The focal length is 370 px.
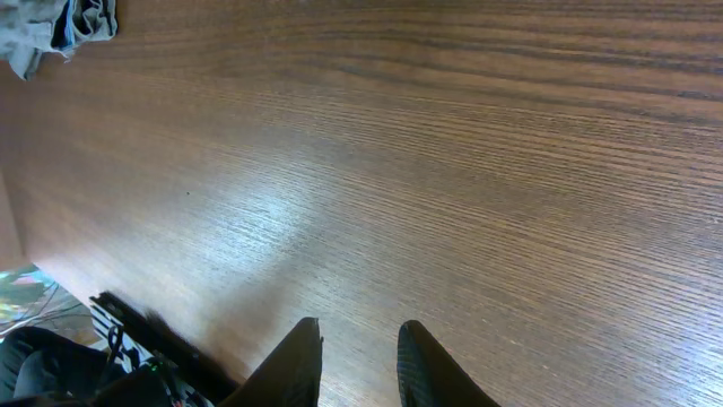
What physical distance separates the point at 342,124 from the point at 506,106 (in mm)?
103

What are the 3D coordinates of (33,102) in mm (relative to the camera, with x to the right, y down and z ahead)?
(-469, -144, 524)

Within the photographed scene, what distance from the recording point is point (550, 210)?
0.186m

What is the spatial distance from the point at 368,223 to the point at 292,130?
89 millimetres

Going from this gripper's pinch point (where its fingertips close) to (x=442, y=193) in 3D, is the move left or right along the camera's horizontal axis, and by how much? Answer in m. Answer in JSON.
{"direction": "right", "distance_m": 0.050}

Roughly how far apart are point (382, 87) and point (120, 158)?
34.9 cm

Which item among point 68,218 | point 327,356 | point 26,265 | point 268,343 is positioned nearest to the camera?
point 327,356

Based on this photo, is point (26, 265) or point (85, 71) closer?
point (85, 71)

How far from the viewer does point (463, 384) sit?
2.38 inches

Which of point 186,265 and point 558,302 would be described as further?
point 186,265

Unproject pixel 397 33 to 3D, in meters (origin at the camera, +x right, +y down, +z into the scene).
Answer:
(0.022, -0.097, 0.210)

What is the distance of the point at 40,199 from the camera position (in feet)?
1.967

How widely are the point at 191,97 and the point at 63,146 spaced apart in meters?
0.309

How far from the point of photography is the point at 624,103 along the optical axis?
0.161m

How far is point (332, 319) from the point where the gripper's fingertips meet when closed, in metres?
0.203

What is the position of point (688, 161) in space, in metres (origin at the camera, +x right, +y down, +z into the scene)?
(0.140, -0.017, 0.153)

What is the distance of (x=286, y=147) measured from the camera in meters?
0.276

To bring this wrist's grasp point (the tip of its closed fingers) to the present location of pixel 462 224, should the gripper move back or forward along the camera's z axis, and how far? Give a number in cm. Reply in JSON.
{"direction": "forward", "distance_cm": 11.9}

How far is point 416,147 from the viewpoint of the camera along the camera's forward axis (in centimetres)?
21.9

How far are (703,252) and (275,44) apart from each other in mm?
269

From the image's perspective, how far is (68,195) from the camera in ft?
1.732

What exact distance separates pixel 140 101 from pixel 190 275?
0.614ft

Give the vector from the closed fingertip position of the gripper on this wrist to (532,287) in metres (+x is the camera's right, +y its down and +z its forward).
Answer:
(0.095, 0.012, 0.104)

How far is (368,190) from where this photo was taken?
0.244m

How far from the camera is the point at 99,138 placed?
435 mm

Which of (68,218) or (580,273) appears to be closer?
(580,273)

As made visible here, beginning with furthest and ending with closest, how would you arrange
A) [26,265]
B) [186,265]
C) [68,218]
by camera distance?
1. [26,265]
2. [68,218]
3. [186,265]
